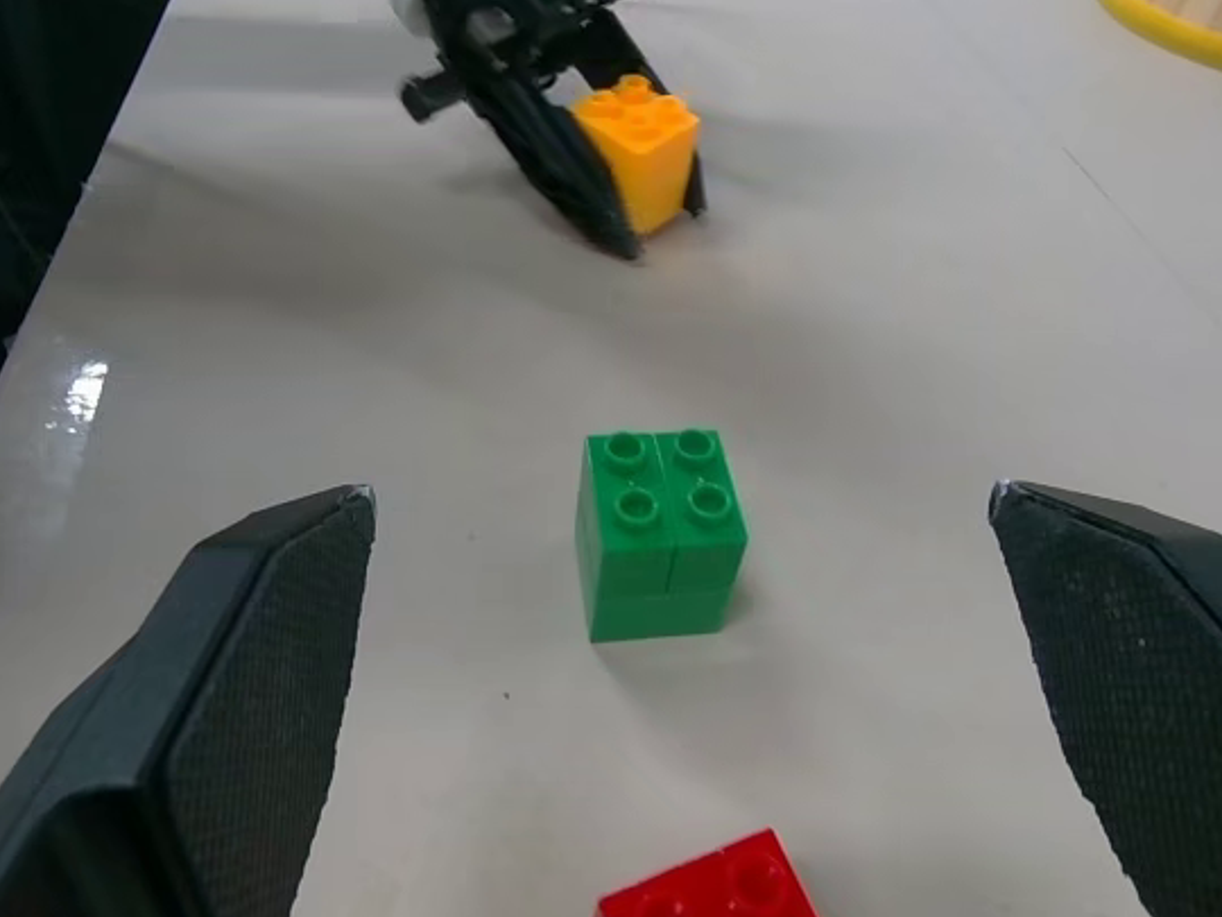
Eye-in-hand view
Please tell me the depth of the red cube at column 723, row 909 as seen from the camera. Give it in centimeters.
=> 12.1
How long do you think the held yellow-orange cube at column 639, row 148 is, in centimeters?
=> 4.5
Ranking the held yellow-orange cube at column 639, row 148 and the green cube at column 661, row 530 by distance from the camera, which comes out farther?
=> held yellow-orange cube
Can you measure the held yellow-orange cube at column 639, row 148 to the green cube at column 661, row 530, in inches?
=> 5.6
